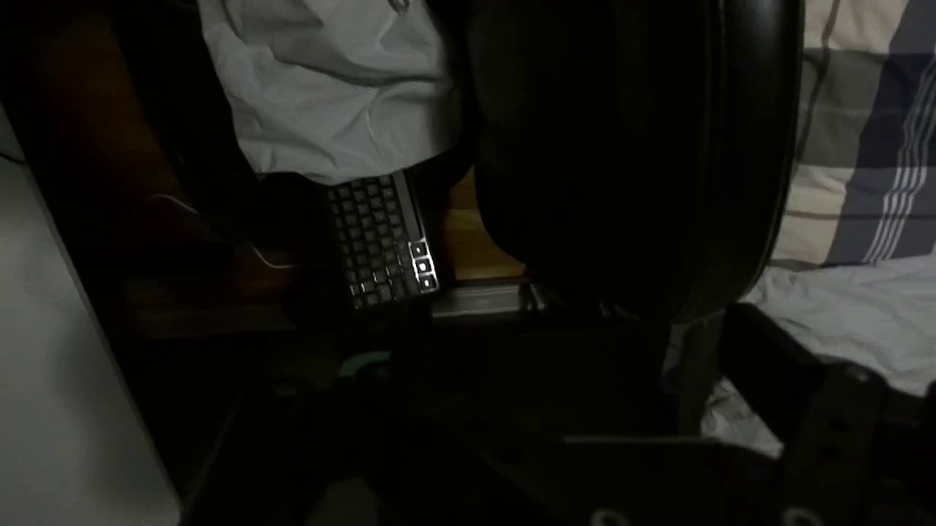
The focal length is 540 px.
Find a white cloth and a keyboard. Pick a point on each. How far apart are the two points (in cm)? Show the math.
White cloth: pixel (333, 66), depth ≈ 70.0 cm
Keyboard: pixel (391, 276), depth ≈ 73.8 cm
Difference across the image ≈ 28.4 cm
Depth difference = 73.8 - 70.0 = 3.8 cm
Total distance = √(difference across the image² + depth difference²) = √(28.4² + 3.8²) = 28.7 cm
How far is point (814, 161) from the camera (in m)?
0.719
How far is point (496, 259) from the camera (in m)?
1.430
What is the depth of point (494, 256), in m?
1.423
